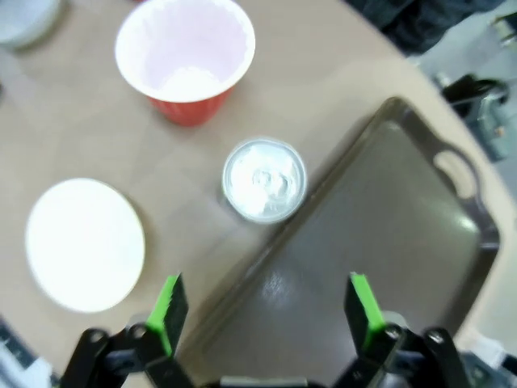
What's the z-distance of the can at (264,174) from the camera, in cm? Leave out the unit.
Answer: 17.4
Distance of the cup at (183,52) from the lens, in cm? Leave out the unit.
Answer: 24.6
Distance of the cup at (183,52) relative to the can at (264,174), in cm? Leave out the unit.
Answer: 16.2
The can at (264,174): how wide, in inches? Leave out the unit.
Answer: 2.0
